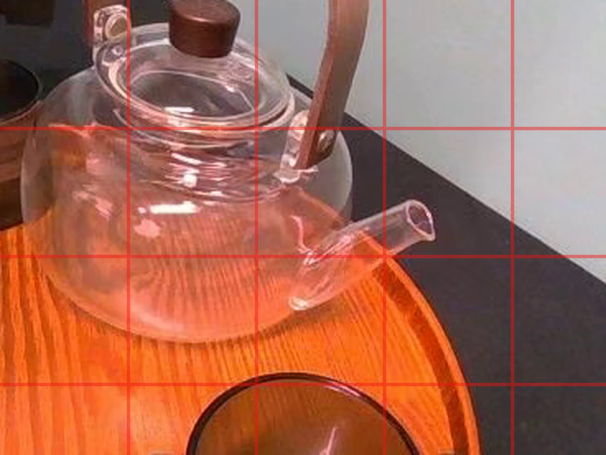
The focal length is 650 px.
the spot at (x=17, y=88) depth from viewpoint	31 centimeters
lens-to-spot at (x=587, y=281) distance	37 centimeters
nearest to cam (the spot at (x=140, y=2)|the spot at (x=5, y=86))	The spot at (x=5, y=86)
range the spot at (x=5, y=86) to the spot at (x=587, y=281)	33 centimeters
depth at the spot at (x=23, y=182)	26 centimeters
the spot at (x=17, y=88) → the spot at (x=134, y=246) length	13 centimeters
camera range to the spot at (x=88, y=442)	22 centimeters
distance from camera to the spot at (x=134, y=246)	24 centimeters
